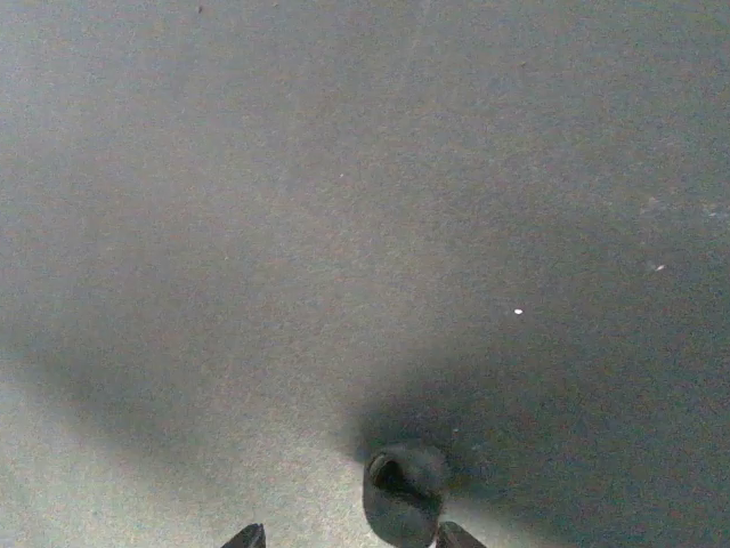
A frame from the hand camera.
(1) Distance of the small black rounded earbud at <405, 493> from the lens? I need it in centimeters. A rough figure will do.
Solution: 13cm
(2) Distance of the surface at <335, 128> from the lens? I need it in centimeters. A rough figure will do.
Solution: 15cm
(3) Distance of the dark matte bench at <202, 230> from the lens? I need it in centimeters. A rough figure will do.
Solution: 16cm
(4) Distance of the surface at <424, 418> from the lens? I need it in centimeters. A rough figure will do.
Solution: 13cm
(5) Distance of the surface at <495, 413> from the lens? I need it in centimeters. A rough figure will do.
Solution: 13cm
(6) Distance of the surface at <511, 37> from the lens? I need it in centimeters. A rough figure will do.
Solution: 14cm
